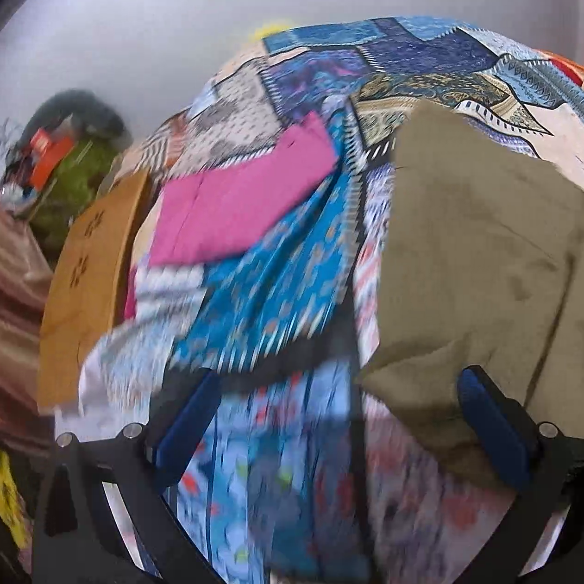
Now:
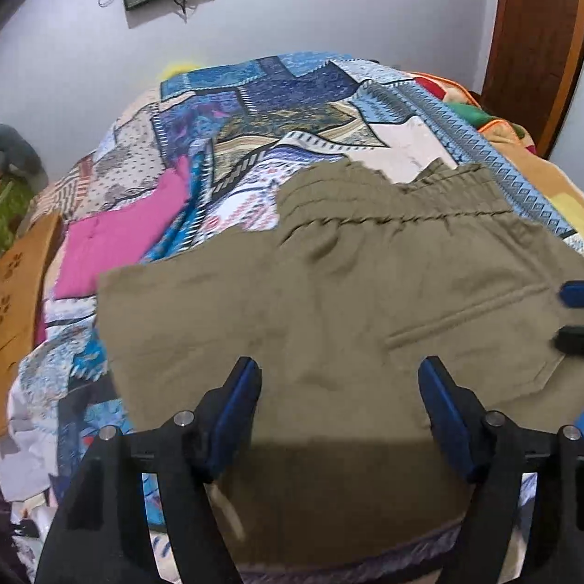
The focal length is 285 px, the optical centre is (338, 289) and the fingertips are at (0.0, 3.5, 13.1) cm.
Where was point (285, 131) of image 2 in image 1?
[455, 99]
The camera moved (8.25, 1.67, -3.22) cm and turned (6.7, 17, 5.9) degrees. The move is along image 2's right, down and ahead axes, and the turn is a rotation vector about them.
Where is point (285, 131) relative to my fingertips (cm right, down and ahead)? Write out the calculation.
In image 1: (455, 99)
Lens distortion: too large to triangulate
Depth: about 27.7 cm
Right of the camera: about -5.9 cm
Down from the camera: about -17.5 cm
From the fingertips = (right, down, depth) - fingertips = (-5.9, -17.5, 27.7) - (0.0, 3.5, 13.1) = (-5.9, -21.0, 14.6) cm
Would closing now pinch that exact spot? no
